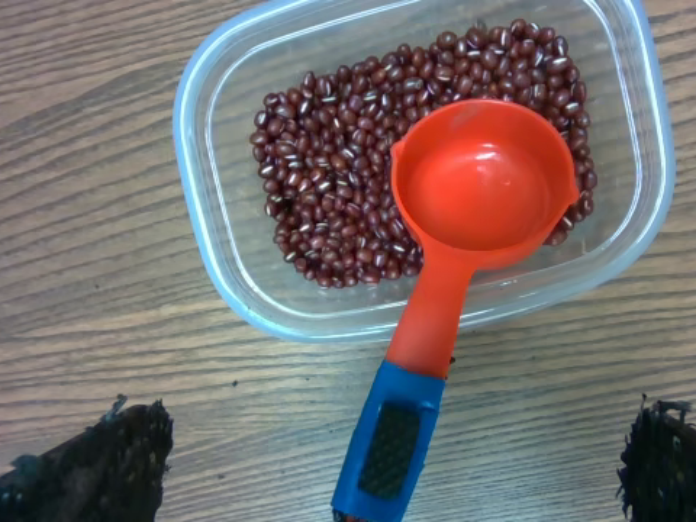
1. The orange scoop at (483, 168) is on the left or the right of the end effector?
right
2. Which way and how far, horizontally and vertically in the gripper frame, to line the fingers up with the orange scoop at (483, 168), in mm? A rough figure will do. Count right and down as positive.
31, -26
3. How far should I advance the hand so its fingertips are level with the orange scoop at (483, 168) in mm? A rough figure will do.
113
